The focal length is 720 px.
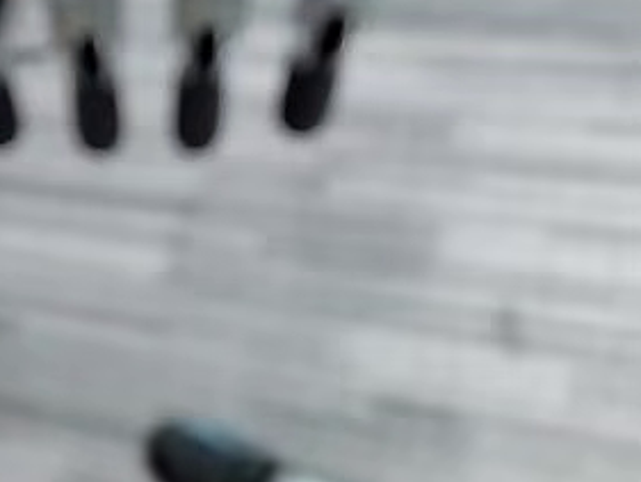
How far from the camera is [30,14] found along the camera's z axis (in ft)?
1.82

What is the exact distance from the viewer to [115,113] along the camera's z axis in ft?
0.57

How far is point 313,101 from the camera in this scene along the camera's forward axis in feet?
0.57

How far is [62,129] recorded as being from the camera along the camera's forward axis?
1.754 ft

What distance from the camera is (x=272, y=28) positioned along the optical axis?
559 mm

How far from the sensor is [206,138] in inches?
7.30
